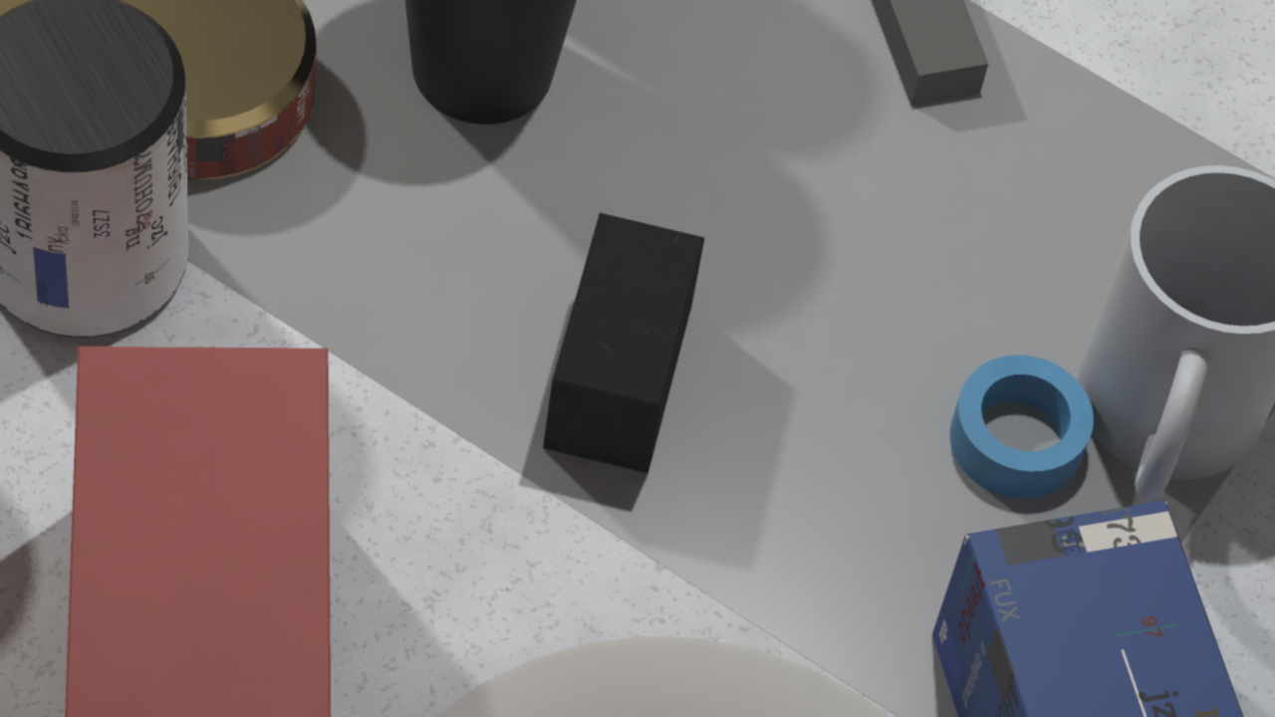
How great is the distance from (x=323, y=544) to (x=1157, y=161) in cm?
39.9

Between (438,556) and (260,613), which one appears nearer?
(260,613)

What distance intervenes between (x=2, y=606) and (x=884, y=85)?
1.285ft

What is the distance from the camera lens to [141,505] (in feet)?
3.84

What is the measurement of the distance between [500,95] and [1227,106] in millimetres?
281

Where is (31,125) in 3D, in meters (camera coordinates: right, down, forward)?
(-0.200, -0.077, 1.232)

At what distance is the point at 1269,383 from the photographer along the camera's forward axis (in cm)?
128.8

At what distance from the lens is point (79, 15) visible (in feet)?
4.13

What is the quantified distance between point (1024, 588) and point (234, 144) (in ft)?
1.10

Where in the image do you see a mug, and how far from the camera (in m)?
(1176, 358), 1.269 m

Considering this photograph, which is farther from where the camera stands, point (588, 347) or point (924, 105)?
point (924, 105)

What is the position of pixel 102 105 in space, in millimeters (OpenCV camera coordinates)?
(-178, -84, 1239)

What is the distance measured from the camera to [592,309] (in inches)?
50.80

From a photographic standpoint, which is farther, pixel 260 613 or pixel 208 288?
pixel 208 288

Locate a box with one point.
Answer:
[623,343]

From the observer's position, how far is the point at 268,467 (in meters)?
1.18

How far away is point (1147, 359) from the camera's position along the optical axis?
1.28 m

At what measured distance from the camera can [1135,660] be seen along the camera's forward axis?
120.6 cm

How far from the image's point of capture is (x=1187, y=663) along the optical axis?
3.961 feet
